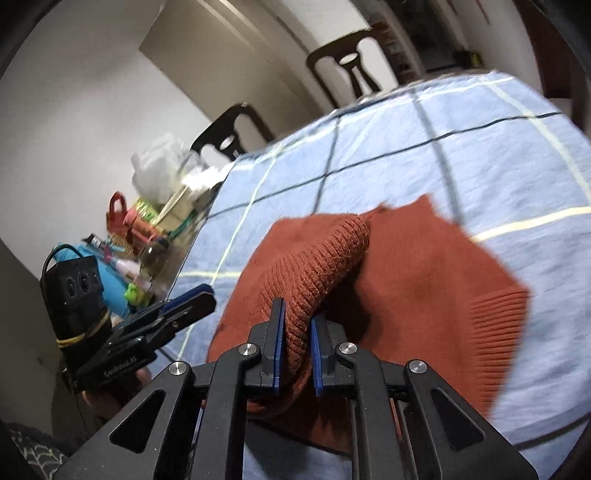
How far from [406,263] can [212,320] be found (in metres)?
0.24

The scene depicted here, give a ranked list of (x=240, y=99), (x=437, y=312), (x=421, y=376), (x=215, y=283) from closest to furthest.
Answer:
(x=421, y=376) < (x=437, y=312) < (x=215, y=283) < (x=240, y=99)

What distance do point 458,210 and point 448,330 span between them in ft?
0.36

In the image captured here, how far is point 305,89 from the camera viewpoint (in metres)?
0.92

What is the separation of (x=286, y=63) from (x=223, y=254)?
1.00 meters

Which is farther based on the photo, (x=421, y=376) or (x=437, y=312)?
(x=437, y=312)

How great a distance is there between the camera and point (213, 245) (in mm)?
413

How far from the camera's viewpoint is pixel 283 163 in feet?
1.47

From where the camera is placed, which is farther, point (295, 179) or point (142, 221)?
point (142, 221)

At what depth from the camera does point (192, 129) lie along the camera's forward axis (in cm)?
110.5

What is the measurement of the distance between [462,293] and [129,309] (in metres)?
0.78

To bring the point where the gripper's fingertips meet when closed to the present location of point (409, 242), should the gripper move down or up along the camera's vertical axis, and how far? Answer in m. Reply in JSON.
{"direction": "up", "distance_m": 0.041}

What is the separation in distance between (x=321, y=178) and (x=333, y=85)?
0.97 meters

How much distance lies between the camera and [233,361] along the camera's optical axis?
0.07 m

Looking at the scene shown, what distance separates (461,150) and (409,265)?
0.16 metres

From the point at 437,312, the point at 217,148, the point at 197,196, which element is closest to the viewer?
the point at 437,312

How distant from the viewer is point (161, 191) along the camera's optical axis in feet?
2.79

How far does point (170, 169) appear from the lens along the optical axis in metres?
0.82

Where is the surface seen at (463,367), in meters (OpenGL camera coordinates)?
(0.092, -0.065, -0.085)

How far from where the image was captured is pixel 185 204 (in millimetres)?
685

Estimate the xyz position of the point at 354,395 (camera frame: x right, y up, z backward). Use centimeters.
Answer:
(2.1, -5.0, -6.4)

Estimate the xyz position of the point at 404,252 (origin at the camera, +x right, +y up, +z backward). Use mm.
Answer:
(82, -3, -154)

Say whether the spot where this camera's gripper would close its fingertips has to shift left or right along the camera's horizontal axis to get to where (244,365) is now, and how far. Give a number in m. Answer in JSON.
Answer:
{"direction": "left", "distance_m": 0.019}

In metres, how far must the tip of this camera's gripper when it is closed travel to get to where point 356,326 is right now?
0.05

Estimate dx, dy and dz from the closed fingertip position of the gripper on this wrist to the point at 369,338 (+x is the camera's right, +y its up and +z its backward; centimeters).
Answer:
(5.0, -2.3, -0.7)

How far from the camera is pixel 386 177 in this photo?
238 mm

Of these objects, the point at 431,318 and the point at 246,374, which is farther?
the point at 431,318
